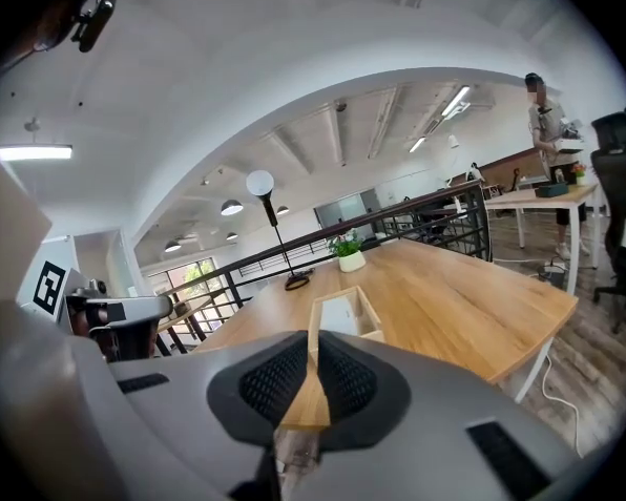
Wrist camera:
Query: distance from camera to point column 307, row 310?
(a) 2.34 meters
(b) 1.10 meters
(c) 0.52 meters
(d) 4.98 meters
Result: (c) 0.52 meters
Query: Is point column 360, row 115 more remote from the camera than point column 314, row 276?
(a) Yes
(b) No
Result: (a) Yes
Query: Need to know the nearer one: point column 293, row 174 or point column 311, row 253.
(a) point column 293, row 174
(b) point column 311, row 253
Result: (a) point column 293, row 174
